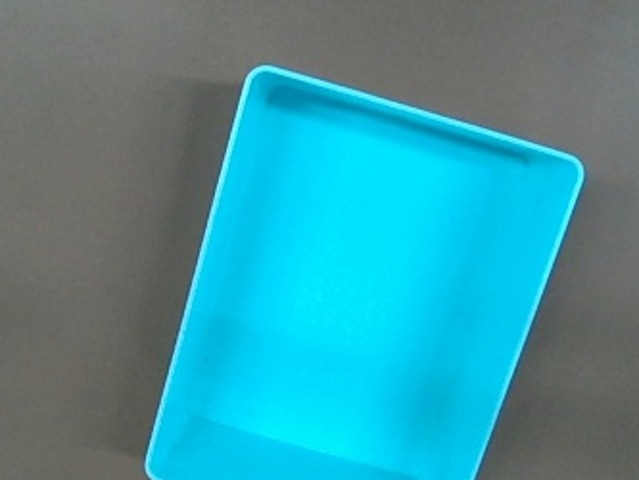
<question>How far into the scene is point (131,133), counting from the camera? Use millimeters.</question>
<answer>605 millimeters</answer>
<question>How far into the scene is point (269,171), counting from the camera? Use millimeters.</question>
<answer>605 millimeters</answer>
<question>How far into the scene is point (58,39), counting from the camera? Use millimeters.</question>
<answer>589 millimeters</answer>
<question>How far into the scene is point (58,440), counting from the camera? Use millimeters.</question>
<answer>662 millimeters</answer>
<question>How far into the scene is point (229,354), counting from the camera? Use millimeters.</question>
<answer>642 millimeters</answer>
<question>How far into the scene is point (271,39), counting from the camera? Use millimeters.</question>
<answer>588 millimeters</answer>
